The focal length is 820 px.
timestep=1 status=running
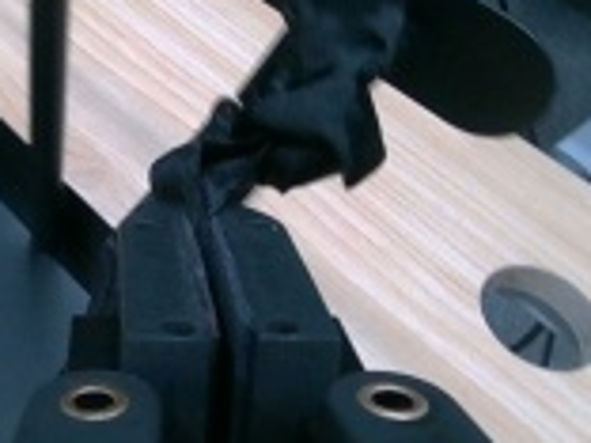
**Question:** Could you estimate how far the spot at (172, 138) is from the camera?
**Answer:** 0.366 metres

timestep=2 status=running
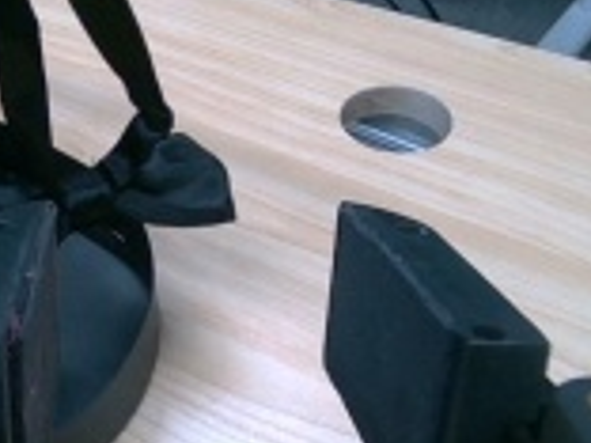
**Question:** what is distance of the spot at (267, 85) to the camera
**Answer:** 0.412 metres

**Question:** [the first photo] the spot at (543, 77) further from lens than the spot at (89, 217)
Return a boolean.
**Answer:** false

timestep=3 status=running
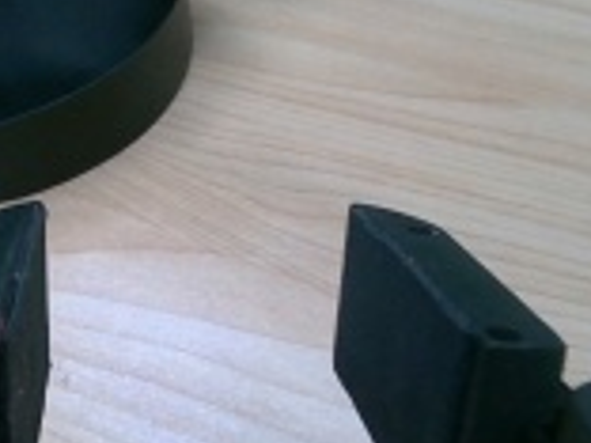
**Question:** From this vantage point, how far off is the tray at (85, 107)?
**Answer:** 0.231 metres

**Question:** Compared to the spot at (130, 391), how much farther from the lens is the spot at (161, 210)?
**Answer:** 0.041 metres

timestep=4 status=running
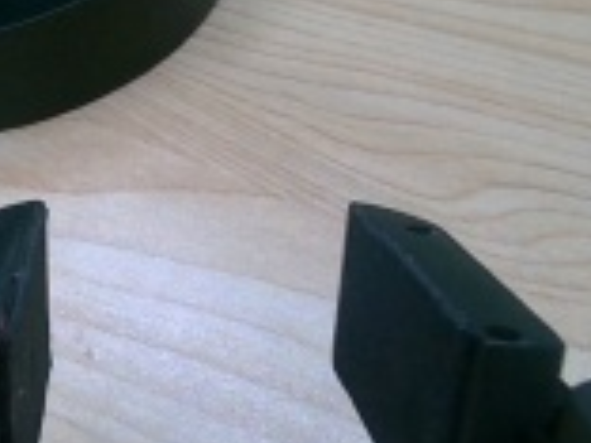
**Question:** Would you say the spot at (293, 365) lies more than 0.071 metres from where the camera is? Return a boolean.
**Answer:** true

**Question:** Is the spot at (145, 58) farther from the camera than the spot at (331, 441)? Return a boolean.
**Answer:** true

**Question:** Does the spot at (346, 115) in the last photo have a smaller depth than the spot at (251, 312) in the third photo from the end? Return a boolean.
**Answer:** true

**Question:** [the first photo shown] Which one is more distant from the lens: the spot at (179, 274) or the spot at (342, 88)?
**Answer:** the spot at (342, 88)

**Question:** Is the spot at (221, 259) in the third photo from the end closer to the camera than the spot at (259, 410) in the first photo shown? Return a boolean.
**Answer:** false

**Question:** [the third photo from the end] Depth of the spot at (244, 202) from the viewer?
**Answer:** 0.352 metres

